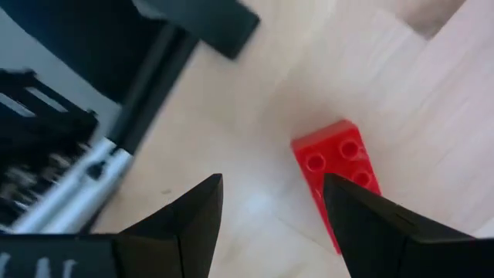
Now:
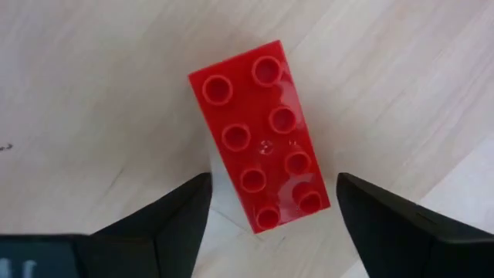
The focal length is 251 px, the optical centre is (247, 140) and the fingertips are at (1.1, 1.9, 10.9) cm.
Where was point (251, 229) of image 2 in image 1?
[335, 251]
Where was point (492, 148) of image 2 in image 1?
out of view
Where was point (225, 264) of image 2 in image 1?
[312, 272]
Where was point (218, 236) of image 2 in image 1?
[307, 253]
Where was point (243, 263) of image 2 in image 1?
[325, 273]
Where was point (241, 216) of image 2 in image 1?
[327, 240]
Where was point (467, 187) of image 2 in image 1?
out of view
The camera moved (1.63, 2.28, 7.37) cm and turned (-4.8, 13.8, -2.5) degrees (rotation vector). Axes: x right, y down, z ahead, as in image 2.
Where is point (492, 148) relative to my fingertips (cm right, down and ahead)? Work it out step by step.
In image 1: out of view, so can't triangulate
Estimated depth ≈ 9.8 cm
Right of the camera ≈ 9.7 cm
Down from the camera ≈ 0.3 cm
Offset = (right, down, depth) - fingertips = (9.7, 0.3, 9.8) - (1.1, 1.9, 10.9) = (8.6, -1.6, -1.1) cm
Is that point where the fingertips would close? no
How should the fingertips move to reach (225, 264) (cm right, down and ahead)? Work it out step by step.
In image 1: (312, 272)
Lens distortion: small
With the camera's turn undone = (312, 272) rotated by (4.8, -13.8, 2.5) degrees = (244, 244)
Shift in y = 244 - 264 = -20 px
Pixels from centre = 244 - 140 = 104 px
Depth = (focal length * move down - pixels from centre * move ahead) / shift = (251 * 2.28 - 104 * 7.37) / (-20) = (572.28 - 766.48) / (-20) = -194.2 / (-20) = 9.7 cm
Right of the camera = (x - centre x) * depth / focal length = (225 - 247) * 9.7 / 251 = -0.9 cm
Down from the camera = (y - centre y) * depth / focal length = (264 - 140) * 9.7 / 251 = 4.8 cm
Offset = (right, down, depth) - fingertips = (-0.9, 4.8, 9.7) - (1.1, 1.9, 10.9) = (-2.0, 2.9, -1.2) cm
Is that point where the fingertips would close? no
